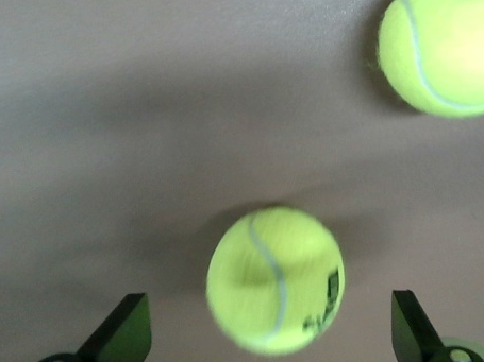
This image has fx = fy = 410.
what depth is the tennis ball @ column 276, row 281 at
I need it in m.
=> 0.175 m
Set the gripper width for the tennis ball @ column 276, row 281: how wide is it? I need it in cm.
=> 6.6 cm
